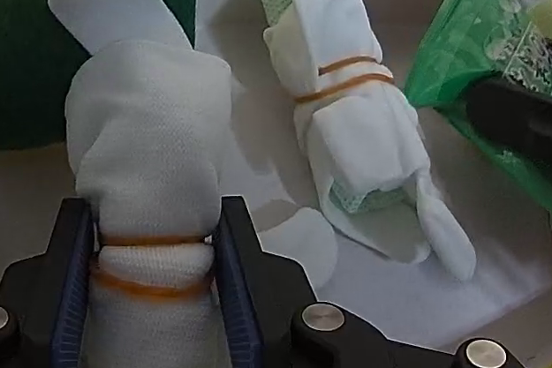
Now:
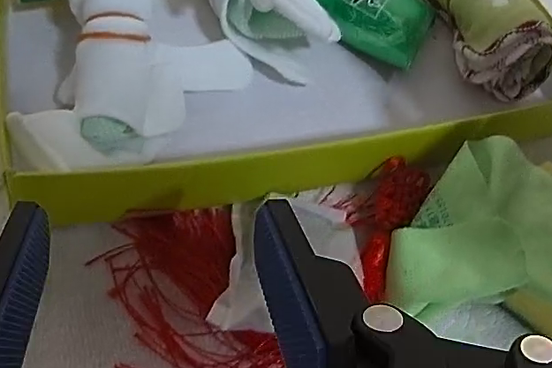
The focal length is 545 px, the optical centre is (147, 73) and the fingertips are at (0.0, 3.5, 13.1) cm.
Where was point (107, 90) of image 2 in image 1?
out of view
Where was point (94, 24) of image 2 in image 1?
[123, 258]
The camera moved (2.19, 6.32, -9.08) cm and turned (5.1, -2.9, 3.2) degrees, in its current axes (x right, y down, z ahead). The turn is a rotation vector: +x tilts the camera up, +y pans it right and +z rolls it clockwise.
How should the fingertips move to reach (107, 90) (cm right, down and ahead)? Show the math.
Match in image 1: out of view, so can't triangulate
Depth ≈ 17.7 cm
Right of the camera = (x - centre x) × depth / focal length = (107 - 147) × 17.7 / 545 = -1.3 cm
Down from the camera = (y - centre y) × depth / focal length = (90 - 73) × 17.7 / 545 = 0.6 cm
From the fingertips = (right, down, depth) - fingertips = (-1.3, 0.6, 17.7) - (0.0, 3.5, 13.1) = (-1.3, -2.9, 4.6) cm
Would closing now pinch that exact spot? no
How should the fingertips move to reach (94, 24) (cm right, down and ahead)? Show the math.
Match in image 1: (123, 258)
Lens distortion: small
Without the rotation = (123, 258) rotated by (-5.1, 2.9, -3.2) degrees = (162, 314)
Shift in y = 314 - 24 = 290 px
Pixels from centre = 314 - 73 = 241 px
Depth = (focal length × move down - pixels from centre × move ahead) / shift = (545 × 6.32 - 241 × (-9.08)) / 290 = (3444.4 - (-2188.28)) / 290 = 5632.68 / 290 = 19.4 cm
Right of the camera = (x - centre x) × depth / focal length = (94 - 147) × 19.4 / 545 = -1.9 cm
Down from the camera = (y - centre y) × depth / focal length = (24 - 73) × 19.4 / 545 = -1.7 cm
From the fingertips = (right, down, depth) - fingertips = (-1.9, -1.7, 19.4) - (0.0, 3.5, 13.1) = (-1.9, -5.2, 6.3) cm
Would closing now pinch that exact spot? no
